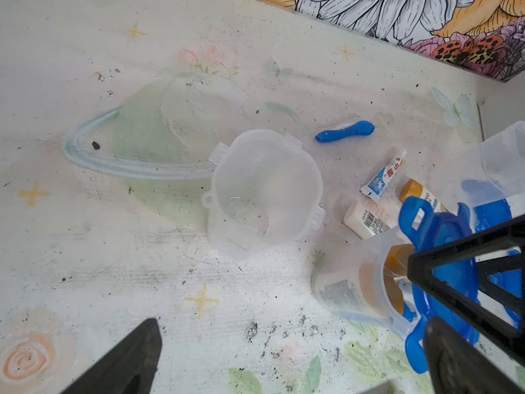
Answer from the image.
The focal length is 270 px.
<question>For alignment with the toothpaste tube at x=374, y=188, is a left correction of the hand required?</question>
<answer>No</answer>
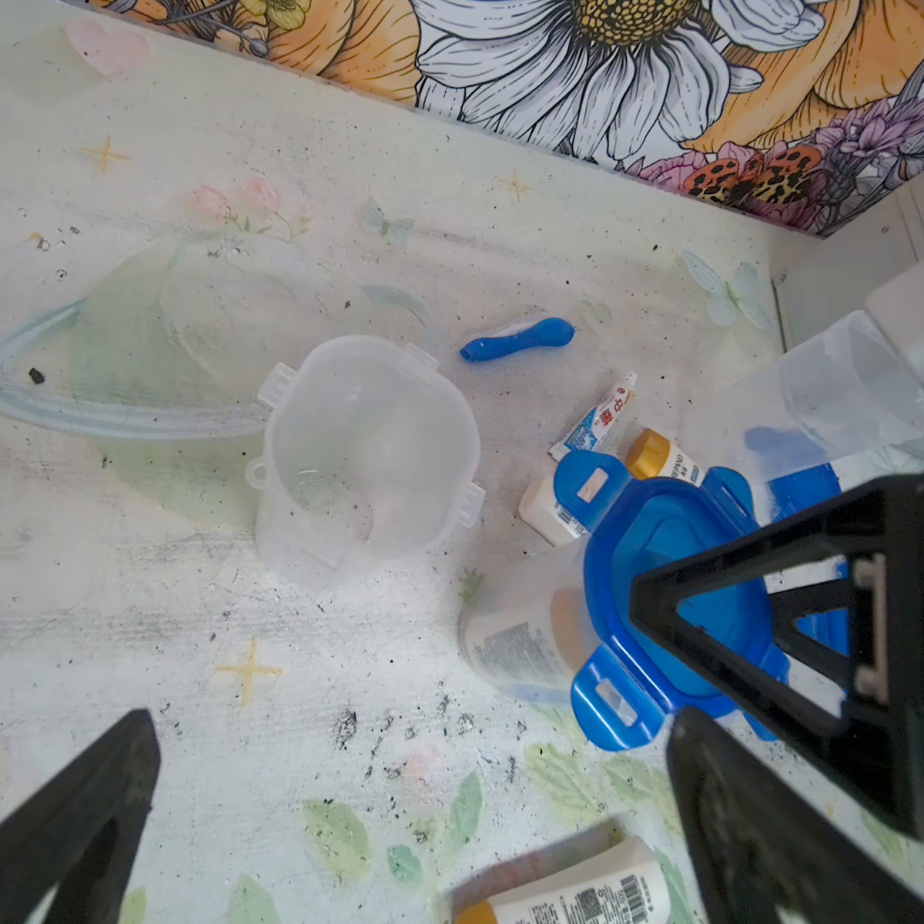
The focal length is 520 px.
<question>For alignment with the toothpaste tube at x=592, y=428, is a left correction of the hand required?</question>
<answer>No</answer>
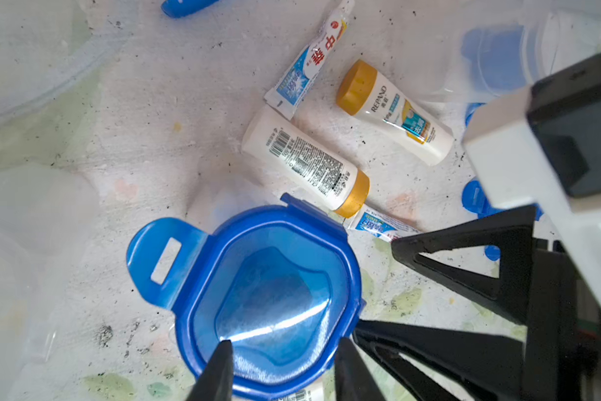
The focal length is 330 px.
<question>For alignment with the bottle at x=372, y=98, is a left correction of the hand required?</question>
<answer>No</answer>
